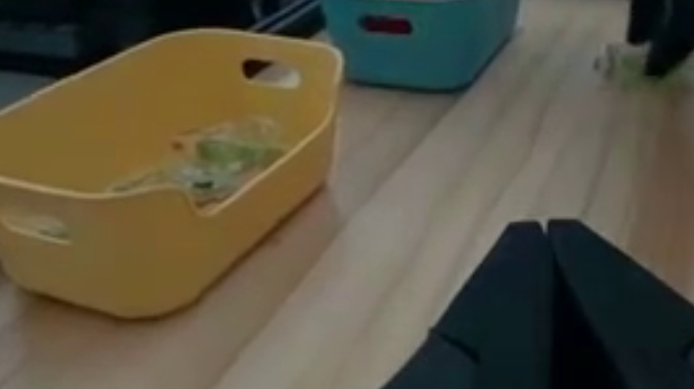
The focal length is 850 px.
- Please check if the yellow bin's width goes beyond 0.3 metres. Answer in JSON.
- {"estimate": false}
